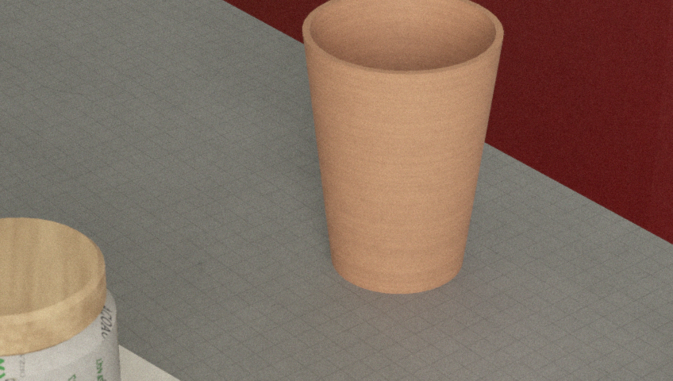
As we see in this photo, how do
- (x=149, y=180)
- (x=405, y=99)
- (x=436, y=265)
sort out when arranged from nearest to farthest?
(x=405, y=99) < (x=436, y=265) < (x=149, y=180)

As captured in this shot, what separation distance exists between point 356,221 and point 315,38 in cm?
7.6

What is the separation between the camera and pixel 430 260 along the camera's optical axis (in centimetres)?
77.3

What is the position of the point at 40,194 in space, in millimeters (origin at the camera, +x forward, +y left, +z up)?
(849, 134, -2)

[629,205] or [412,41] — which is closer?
[412,41]

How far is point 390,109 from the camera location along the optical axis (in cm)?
72.5

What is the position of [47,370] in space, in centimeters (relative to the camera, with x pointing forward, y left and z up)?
(58.1, 9.0, -5.6)

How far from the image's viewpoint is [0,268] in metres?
0.595

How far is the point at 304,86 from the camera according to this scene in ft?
3.100

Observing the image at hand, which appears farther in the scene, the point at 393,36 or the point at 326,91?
the point at 393,36

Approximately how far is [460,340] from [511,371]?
0.028 meters

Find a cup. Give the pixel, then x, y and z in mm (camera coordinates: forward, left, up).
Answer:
(400, 132), at (731, -25, 23)

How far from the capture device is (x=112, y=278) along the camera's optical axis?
78.9 centimetres

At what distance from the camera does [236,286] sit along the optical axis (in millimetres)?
784

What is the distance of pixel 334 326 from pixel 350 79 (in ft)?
0.342

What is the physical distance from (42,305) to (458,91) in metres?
0.217

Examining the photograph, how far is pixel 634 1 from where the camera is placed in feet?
5.833

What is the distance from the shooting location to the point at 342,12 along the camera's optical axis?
777 mm
